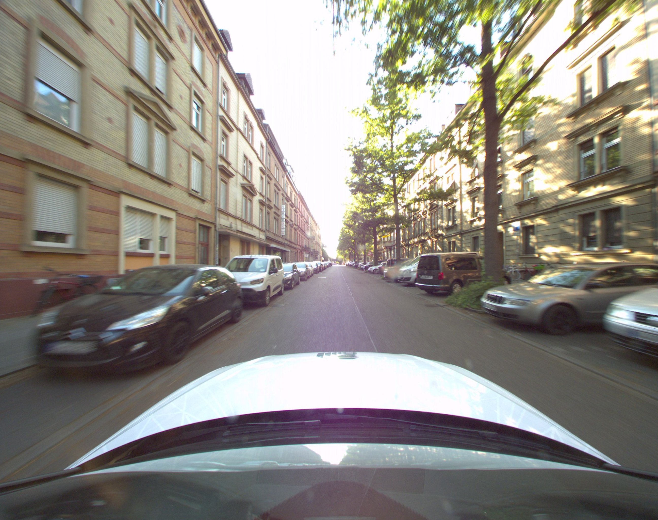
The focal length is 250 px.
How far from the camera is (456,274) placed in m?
10.4

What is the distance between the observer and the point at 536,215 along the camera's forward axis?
49.0 feet

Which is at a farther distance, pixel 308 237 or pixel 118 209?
pixel 308 237

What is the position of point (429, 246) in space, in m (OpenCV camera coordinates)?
(12.41, -1.56, 31.98)

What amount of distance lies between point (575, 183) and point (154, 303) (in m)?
17.3

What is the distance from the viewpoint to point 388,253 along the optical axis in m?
59.0

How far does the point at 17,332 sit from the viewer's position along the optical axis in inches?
190

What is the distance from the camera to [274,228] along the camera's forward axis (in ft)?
102

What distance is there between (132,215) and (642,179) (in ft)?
65.4

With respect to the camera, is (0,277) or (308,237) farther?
(308,237)

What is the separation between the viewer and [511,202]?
55.9 ft

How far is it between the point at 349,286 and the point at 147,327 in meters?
11.8

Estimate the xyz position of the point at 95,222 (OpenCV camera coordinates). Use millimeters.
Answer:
(-7747, -1153, 7993)

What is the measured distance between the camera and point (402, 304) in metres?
8.84

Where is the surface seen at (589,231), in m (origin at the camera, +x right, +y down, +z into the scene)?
(12.33, -1.30, 11.87)

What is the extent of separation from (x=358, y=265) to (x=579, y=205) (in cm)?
4359

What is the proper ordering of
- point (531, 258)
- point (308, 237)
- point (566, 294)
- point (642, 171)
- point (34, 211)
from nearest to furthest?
point (566, 294) < point (34, 211) < point (642, 171) < point (531, 258) < point (308, 237)

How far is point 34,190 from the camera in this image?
6.30 m

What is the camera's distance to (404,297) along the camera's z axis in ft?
33.9

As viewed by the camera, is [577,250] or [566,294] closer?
[566,294]

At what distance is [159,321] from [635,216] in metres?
16.1

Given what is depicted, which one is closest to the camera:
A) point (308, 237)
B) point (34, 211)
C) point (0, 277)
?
point (0, 277)

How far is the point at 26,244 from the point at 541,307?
12121 mm
